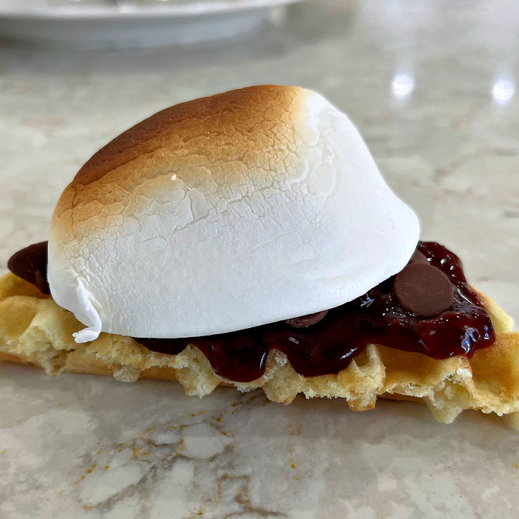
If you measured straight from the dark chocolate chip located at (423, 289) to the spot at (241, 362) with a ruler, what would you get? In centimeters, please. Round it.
It comes to 3 centimeters.
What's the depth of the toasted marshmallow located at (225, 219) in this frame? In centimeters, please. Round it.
Roughly 12 centimeters.
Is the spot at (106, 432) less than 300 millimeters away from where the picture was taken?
Yes.
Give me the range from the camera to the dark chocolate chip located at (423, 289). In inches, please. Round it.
Close to 5 inches.
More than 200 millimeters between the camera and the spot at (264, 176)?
No.
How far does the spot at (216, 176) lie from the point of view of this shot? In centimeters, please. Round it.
Roughly 12 centimeters.
